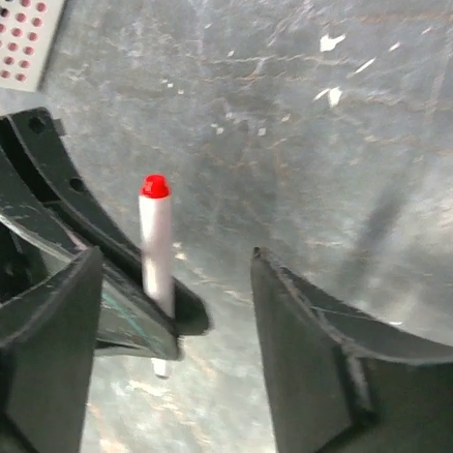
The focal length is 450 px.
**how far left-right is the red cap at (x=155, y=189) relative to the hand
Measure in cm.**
left: 0.7 cm

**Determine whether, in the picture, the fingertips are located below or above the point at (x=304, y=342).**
above

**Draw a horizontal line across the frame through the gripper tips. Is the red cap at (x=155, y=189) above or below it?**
above

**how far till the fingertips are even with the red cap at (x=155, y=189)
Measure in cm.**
about 1.0 cm

